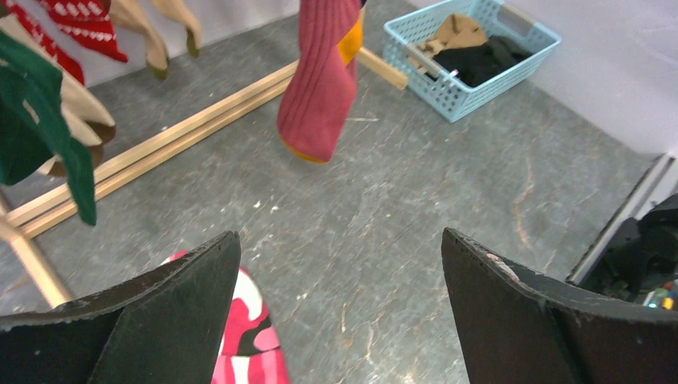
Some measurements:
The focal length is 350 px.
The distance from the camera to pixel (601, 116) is 667 mm.
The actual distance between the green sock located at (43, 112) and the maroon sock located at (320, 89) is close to 210 mm.
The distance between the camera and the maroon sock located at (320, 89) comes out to 325 mm.
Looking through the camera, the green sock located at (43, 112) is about 237 mm away.
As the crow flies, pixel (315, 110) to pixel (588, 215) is 469 mm.
